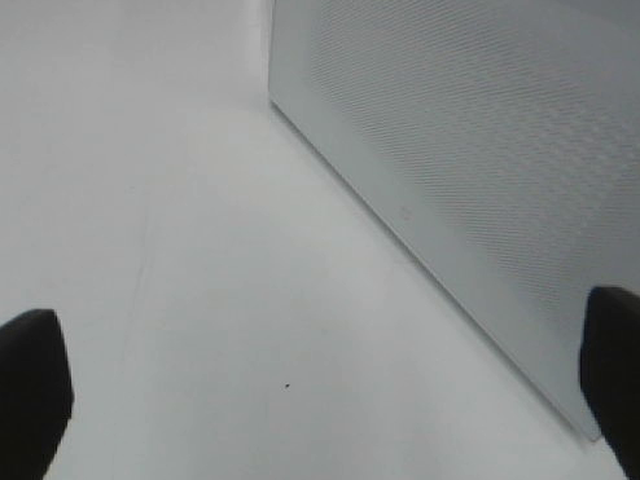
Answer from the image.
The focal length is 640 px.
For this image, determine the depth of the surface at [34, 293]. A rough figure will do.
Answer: 0.38 metres
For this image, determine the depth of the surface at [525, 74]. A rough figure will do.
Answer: 0.28 metres
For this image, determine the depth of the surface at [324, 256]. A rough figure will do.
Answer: 0.41 metres
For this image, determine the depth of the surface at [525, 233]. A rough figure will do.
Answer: 0.33 metres
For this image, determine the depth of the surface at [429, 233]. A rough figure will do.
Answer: 0.39 metres
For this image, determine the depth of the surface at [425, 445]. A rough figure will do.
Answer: 0.34 metres
